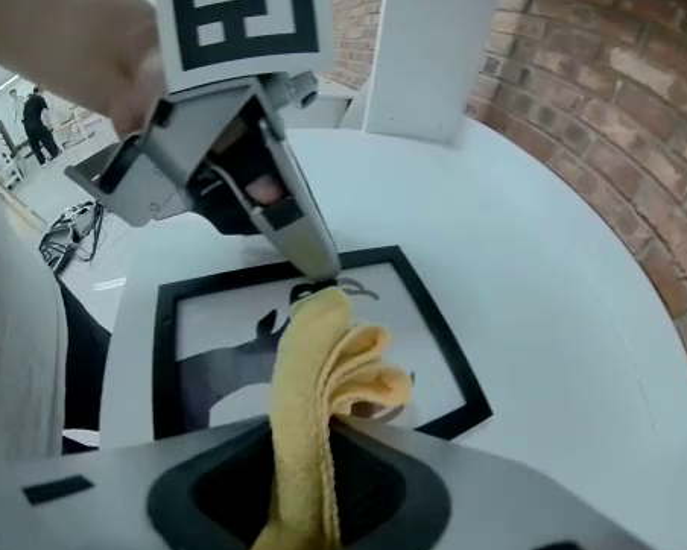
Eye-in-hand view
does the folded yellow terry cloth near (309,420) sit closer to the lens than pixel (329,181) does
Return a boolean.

True

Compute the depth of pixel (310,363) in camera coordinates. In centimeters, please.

10

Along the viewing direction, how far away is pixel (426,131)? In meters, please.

0.49

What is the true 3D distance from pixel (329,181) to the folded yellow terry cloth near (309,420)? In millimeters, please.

276

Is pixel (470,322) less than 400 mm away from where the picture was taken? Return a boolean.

True

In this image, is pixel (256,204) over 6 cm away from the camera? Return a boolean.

True

